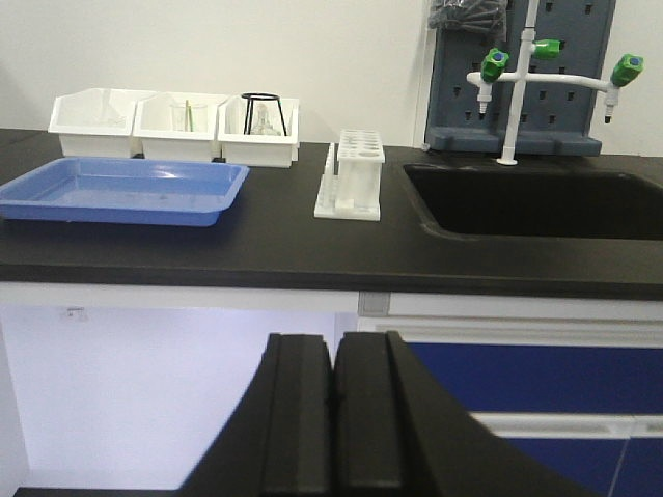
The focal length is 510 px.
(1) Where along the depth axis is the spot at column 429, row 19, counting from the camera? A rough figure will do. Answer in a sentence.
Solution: Seen from the camera, the spot at column 429, row 19 lies at a depth of 1123 mm.
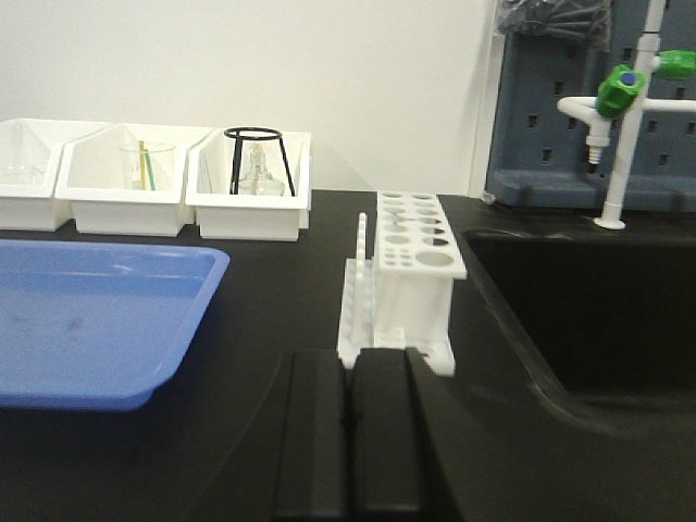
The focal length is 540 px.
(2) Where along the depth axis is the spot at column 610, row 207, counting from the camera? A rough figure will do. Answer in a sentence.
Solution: Seen from the camera, the spot at column 610, row 207 lies at a depth of 846 mm.
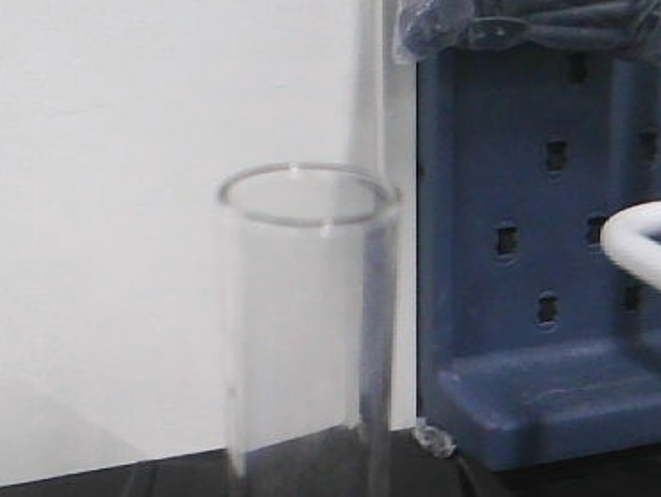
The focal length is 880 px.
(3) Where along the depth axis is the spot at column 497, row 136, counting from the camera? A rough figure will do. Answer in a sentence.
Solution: Seen from the camera, the spot at column 497, row 136 lies at a depth of 602 mm.
